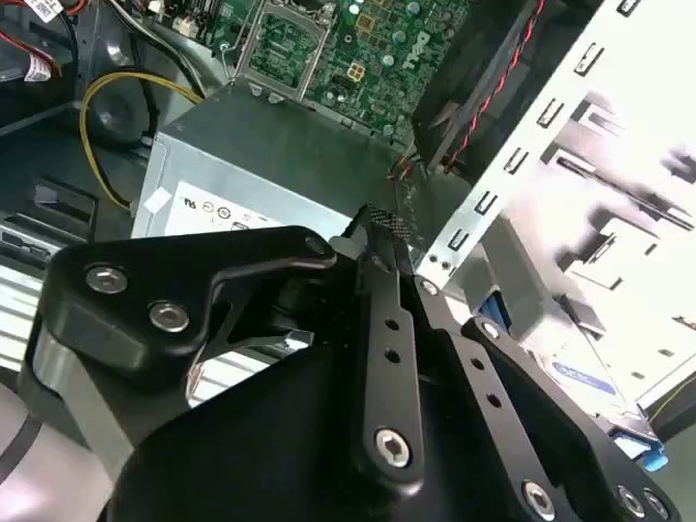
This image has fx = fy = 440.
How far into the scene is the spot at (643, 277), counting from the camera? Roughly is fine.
Roughly 413 millimeters.
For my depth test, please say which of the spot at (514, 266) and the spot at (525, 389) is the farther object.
The spot at (514, 266).
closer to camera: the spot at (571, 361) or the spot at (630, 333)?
The spot at (571, 361).
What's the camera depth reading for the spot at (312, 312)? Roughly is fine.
Roughly 116 millimeters.
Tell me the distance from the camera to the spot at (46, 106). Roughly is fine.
Roughly 299 millimeters.
